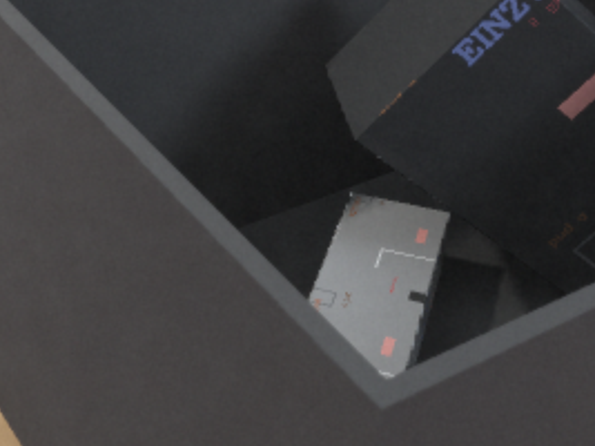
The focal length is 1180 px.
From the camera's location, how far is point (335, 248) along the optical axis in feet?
1.846

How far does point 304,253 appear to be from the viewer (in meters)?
0.620

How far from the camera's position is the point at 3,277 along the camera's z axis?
1.471ft

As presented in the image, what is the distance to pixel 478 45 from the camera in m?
0.491

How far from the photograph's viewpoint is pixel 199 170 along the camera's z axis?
0.592 m

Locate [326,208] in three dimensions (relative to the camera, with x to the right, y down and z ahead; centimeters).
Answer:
(1.6, -0.8, 65.2)

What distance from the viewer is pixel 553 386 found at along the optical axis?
0.906 feet

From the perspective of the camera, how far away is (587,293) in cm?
27.0

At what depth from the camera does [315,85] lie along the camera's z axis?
60.8 centimetres

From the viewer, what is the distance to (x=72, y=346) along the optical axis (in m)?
0.400
